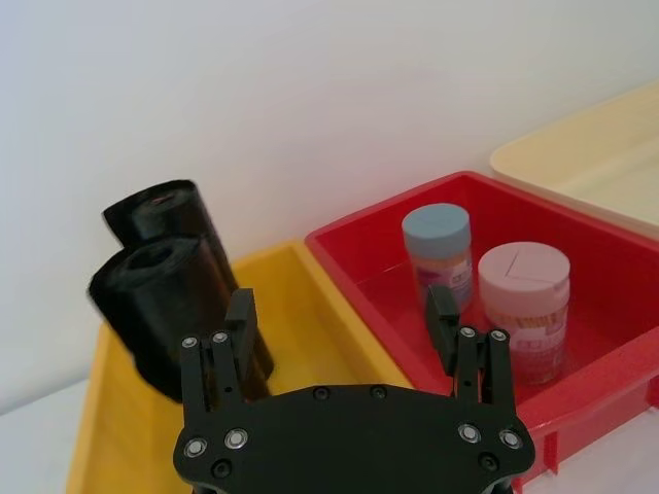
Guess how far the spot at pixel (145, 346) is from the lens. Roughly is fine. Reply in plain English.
From the look of it, the spot at pixel (145, 346) is 7 inches from the camera.
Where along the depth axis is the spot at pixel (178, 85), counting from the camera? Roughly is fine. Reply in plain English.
The photo places the spot at pixel (178, 85) at a depth of 13 inches.
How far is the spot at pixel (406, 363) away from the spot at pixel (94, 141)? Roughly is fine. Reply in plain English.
Taking depth into account, the spot at pixel (406, 363) and the spot at pixel (94, 141) are 12 inches apart.
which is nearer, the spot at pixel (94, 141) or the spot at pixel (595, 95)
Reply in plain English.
Between the spot at pixel (595, 95) and the spot at pixel (94, 141), the nearer to the camera turns out to be the spot at pixel (94, 141).
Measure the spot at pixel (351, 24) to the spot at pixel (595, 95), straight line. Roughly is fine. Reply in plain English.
The Euclidean distance from the spot at pixel (351, 24) to the spot at pixel (595, 95) measures 13 inches.
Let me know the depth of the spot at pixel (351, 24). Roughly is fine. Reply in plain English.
The range from the camera to the spot at pixel (351, 24) is 14 inches.
